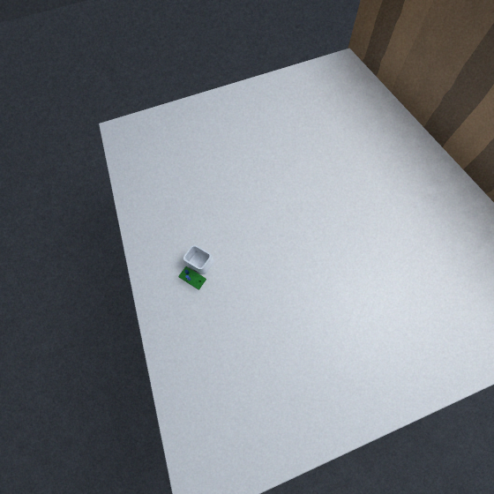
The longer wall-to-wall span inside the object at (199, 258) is 6.4 cm.
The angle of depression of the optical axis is 65 degrees.
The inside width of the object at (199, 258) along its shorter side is 5.0 cm.
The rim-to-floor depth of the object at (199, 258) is 4.3 cm.
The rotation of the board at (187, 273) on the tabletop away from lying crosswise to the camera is 32 degrees.
